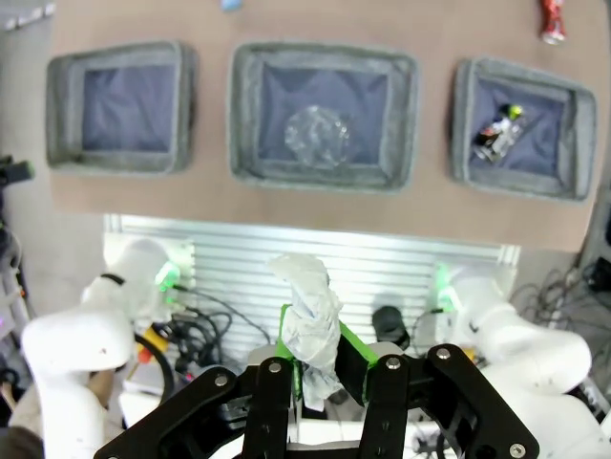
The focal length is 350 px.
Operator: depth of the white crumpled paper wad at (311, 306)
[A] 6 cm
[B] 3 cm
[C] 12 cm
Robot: C
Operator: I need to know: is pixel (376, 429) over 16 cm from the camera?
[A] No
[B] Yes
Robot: A
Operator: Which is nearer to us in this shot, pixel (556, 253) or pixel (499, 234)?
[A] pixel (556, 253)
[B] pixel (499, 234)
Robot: B
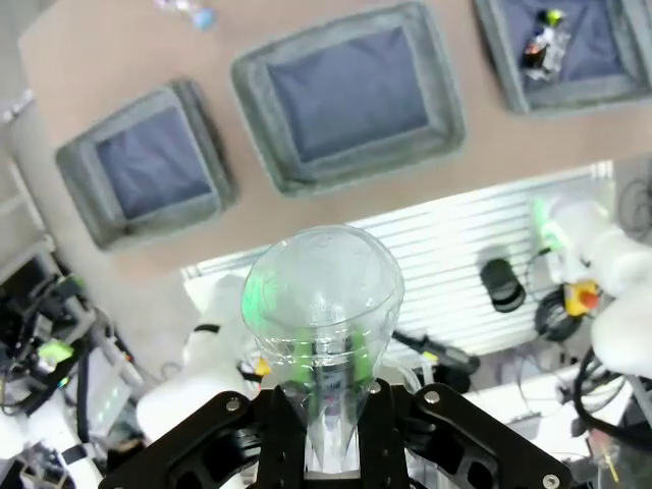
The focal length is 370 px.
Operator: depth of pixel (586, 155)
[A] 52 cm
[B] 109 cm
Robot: A
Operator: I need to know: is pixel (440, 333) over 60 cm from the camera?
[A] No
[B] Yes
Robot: B
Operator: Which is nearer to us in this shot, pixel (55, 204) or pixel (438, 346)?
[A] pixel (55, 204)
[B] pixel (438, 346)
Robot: B
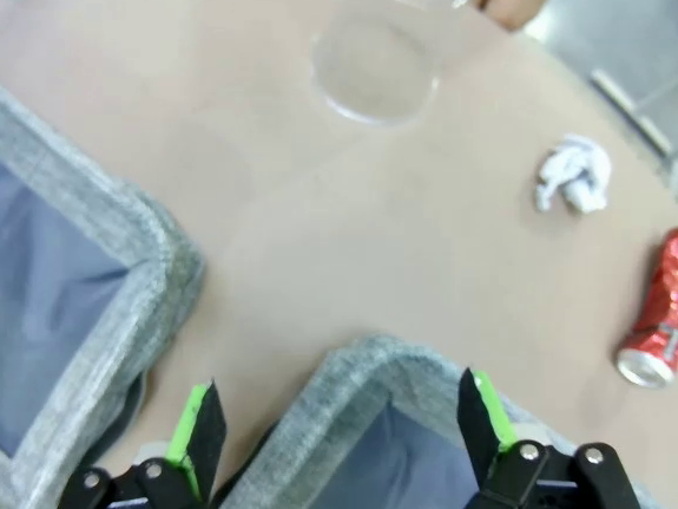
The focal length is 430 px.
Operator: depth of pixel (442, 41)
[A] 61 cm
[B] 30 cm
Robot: B
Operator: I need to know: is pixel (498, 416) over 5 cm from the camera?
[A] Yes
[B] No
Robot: A
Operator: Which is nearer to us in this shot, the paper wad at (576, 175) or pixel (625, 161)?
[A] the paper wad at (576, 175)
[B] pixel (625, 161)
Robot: A
